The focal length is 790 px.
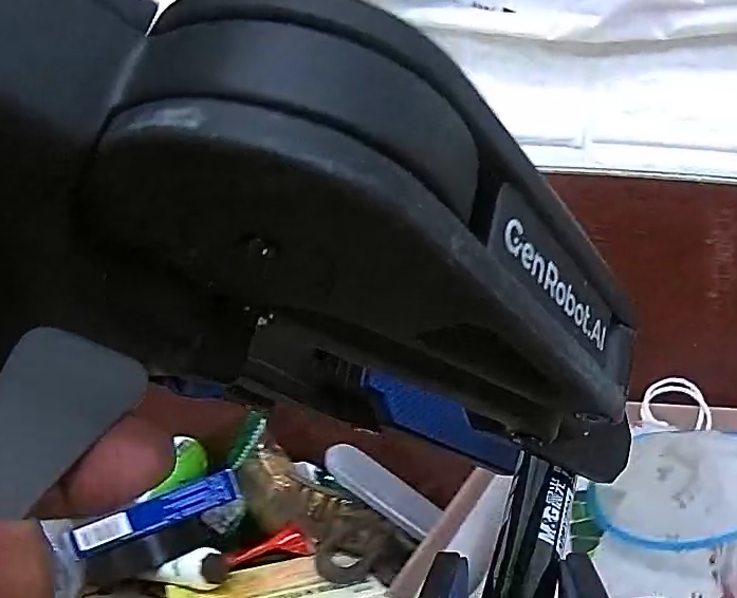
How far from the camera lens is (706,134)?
0.385 m

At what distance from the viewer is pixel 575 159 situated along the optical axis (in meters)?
0.419

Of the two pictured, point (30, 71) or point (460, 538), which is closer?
point (30, 71)

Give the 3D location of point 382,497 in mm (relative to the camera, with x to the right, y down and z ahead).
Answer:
(6, 108, 425)

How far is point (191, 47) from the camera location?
0.074 meters

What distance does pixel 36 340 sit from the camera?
4.02 inches

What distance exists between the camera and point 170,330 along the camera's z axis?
0.107 meters

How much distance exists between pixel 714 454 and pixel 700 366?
60 mm

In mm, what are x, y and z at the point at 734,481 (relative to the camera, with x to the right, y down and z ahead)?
(158, 78, 312)

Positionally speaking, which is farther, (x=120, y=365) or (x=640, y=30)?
(x=640, y=30)

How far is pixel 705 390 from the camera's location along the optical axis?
0.377 m

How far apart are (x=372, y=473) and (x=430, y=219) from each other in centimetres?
37.5

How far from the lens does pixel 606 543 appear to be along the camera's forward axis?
28.4 centimetres

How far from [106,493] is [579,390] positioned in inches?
2.83

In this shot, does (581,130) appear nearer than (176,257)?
No

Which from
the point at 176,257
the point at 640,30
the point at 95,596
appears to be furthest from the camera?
the point at 95,596

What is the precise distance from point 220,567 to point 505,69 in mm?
315

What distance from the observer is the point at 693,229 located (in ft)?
1.210

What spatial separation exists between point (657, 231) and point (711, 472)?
0.126 metres

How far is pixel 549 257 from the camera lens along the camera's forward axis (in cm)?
9.7

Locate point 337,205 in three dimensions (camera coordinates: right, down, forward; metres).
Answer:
(-0.003, -0.009, 0.074)

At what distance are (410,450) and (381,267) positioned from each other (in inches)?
15.30

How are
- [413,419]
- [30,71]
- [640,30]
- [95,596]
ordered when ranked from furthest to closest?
[95,596], [640,30], [413,419], [30,71]
